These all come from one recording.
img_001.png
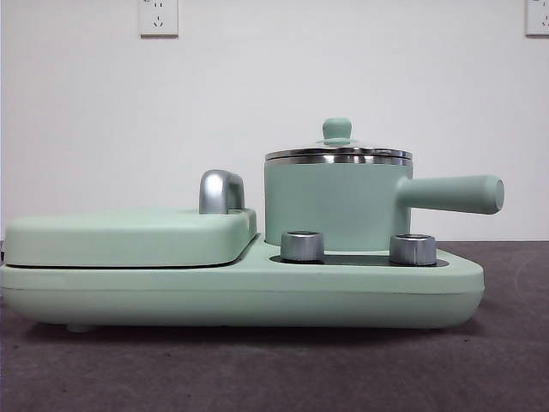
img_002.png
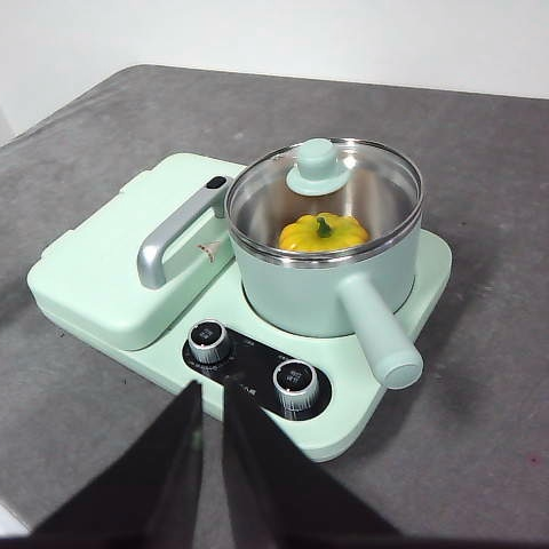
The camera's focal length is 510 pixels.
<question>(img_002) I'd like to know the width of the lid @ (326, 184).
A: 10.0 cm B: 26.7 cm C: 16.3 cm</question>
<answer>A</answer>
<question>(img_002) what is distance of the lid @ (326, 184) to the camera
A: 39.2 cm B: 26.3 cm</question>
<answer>A</answer>
